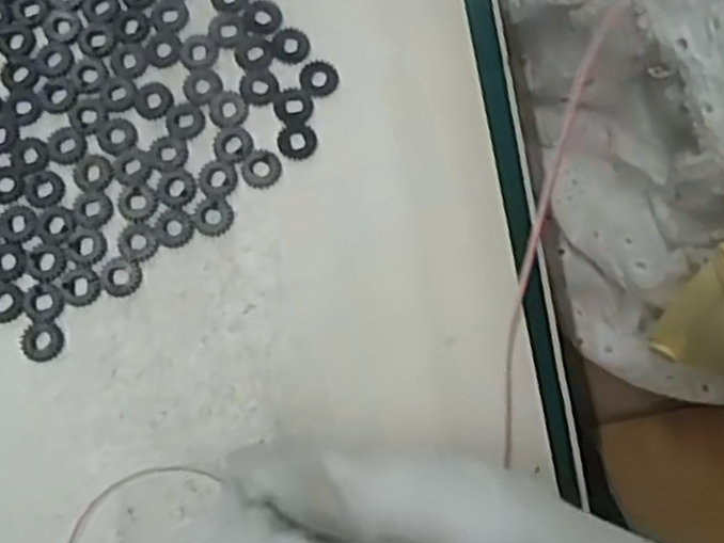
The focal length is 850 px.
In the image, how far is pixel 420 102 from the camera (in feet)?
0.754

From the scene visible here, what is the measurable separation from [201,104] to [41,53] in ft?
0.159

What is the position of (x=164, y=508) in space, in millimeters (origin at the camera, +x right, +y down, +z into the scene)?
(-49, 59, 210)

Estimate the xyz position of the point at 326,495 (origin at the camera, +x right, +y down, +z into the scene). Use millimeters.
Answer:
(-7, 46, 175)

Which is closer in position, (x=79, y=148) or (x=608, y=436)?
(x=79, y=148)

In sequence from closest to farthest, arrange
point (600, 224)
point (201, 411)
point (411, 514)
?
1. point (411, 514)
2. point (201, 411)
3. point (600, 224)

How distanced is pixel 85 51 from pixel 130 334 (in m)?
0.081

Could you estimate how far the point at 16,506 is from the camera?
0.209 meters

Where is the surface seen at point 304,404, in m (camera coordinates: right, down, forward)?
(-0.014, 0.034, 0.214)

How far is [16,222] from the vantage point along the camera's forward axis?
22.4 cm

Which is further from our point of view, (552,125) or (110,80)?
(552,125)

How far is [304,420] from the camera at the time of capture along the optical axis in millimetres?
214

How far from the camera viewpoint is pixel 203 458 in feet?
0.697

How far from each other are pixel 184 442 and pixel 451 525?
75 mm

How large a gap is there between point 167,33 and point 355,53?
5.3 cm

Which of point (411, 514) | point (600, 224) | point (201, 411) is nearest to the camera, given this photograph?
point (411, 514)

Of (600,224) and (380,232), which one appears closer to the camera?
(380,232)

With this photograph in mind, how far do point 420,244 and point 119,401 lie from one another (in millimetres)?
87

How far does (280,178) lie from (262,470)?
0.082 m

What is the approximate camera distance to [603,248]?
334mm

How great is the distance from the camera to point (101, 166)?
22.9cm

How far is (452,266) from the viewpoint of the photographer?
0.728ft

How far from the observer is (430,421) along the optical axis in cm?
21.4
